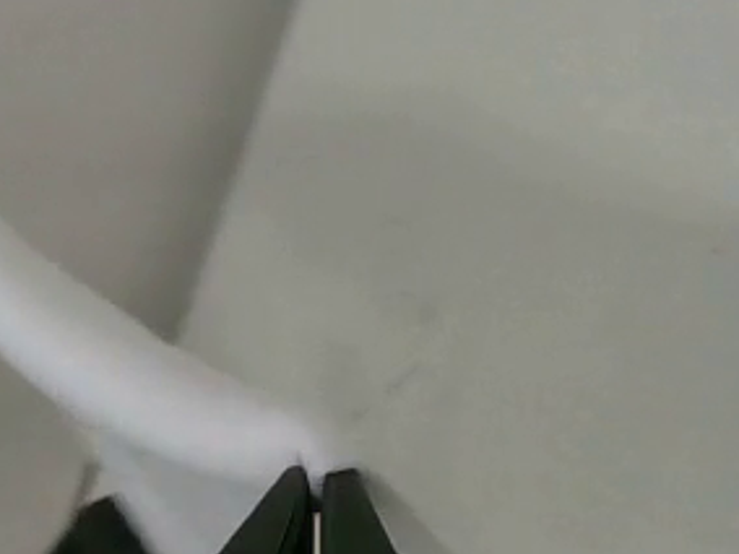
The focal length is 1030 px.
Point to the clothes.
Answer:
(37,334)

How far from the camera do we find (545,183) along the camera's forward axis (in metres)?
0.572

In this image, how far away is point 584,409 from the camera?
499 mm

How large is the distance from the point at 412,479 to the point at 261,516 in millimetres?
459

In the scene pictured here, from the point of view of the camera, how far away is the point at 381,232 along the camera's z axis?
0.670 metres

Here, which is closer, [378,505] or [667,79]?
[667,79]

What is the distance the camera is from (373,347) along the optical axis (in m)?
0.637

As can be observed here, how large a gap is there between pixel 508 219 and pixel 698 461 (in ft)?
0.629

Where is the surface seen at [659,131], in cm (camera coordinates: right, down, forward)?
(14.6, -7.2, 52.4)

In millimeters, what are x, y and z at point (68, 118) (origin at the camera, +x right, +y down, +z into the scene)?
(-237, -124, 813)

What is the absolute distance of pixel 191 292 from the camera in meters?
0.838

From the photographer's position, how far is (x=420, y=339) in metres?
0.606

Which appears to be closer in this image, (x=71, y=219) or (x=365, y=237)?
(x=365, y=237)

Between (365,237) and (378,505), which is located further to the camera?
(365,237)

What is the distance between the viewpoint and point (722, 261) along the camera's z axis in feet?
1.540

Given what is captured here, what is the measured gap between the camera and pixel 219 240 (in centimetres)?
82.7

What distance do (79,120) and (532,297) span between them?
438 mm

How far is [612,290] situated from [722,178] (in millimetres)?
74
